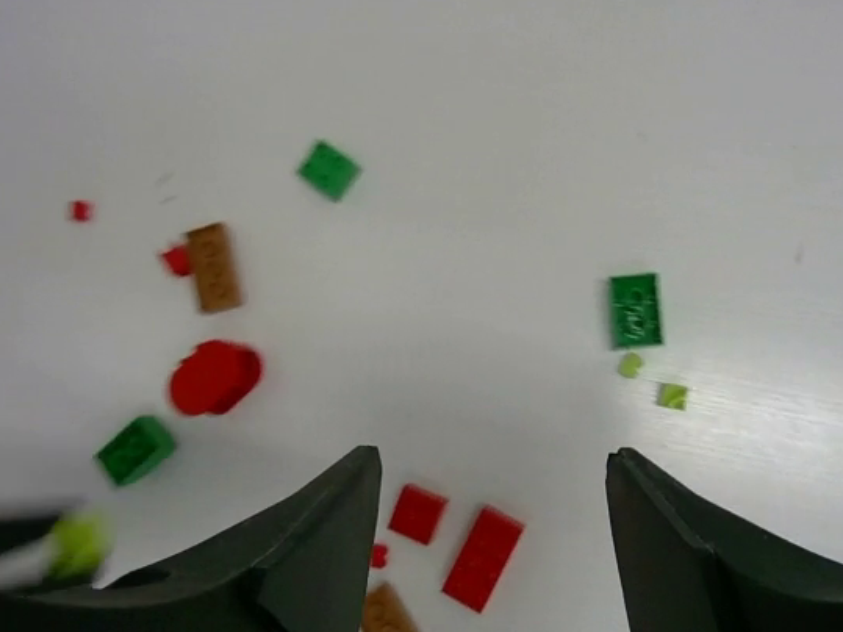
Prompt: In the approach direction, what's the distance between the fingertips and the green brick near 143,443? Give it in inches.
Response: 6.7 inches.

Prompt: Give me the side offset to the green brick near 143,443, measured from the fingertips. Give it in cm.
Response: 25.9 centimetres to the left.

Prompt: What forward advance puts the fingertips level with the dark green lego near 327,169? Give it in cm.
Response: 31.2 centimetres.

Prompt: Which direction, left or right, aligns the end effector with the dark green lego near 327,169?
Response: Left.

